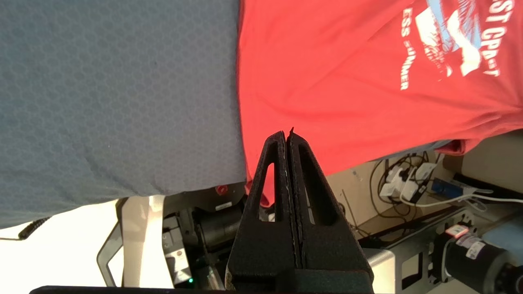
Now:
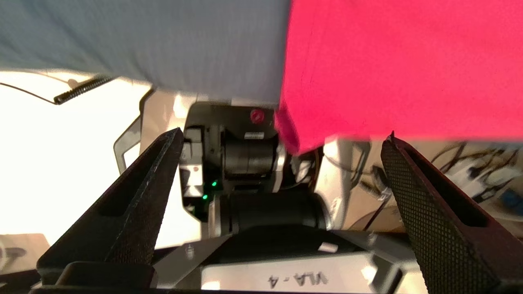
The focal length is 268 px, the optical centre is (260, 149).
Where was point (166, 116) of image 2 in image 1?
[144, 214]
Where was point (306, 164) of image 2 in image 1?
[273, 216]
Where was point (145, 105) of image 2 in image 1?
[122, 211]
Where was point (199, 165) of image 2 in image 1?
[182, 249]
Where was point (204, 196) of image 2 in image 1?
[190, 279]
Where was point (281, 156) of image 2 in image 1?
hidden
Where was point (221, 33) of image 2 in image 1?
[204, 154]
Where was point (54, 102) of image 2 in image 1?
[19, 238]
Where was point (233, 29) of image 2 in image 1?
[211, 150]
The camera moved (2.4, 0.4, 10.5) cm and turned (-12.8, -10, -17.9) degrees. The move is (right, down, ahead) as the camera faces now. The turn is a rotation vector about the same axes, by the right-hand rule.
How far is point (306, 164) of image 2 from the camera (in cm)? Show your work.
Match in image 1: (273, 216)
Lens distortion: small
With the camera's turn undone = (273, 216) rotated by (12.8, 10, 17.9) degrees = (307, 164)
Parallax in x = 307 - 306 = 1 px, too small to triangulate
Estimated depth ~ 67.0 cm
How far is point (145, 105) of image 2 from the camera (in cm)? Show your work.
Match in image 1: (122, 211)
Lens distortion: small
With the camera's turn undone = (122, 211) rotated by (12.8, 10, 17.9) degrees = (175, 114)
Parallax in x = 175 - 145 = 30 px
Pixels from centre = 175 - 260 = -85 px
Depth = (focal length * move right - pixels from centre * move ahead) / parallax = (268 * 2.4 - (-85) * 10.5) / 30 = (643.2 - (-892.5)) / 30 = 1535.7 / 30 = 51.2 cm
